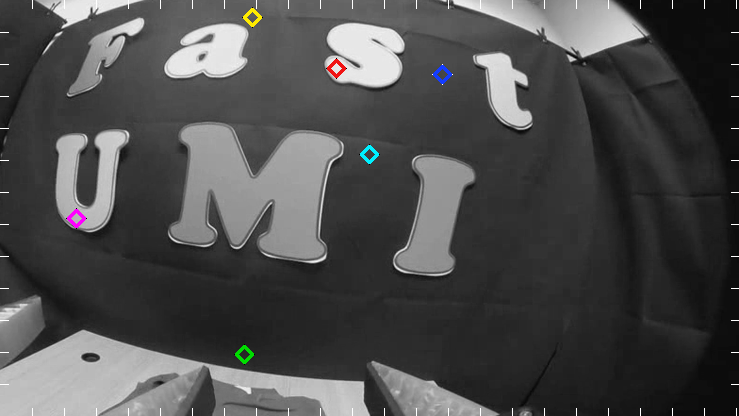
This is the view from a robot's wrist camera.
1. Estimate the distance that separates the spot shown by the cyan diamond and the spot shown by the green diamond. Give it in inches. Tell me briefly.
Looks like 25.0 in.
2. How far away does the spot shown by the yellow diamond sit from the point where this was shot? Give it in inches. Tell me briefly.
Approximately 23.9 in.
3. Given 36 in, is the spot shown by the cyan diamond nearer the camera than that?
yes
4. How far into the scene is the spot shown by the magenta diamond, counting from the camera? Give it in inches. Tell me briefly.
19.5 in, roughly.
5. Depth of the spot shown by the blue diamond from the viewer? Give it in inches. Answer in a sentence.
It's 27.0 in away.
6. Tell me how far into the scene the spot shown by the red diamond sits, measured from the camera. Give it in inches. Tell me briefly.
About 25.1 in from the camera.
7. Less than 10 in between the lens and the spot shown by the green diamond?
no
